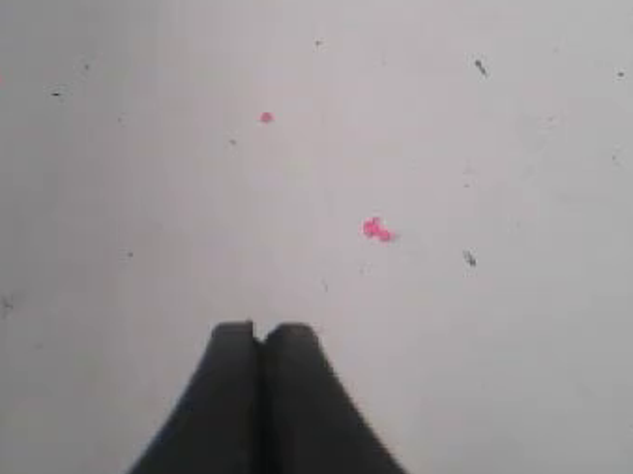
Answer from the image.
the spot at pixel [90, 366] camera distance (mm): 232
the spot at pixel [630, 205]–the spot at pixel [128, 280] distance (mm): 139
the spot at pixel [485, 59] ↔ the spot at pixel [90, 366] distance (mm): 157
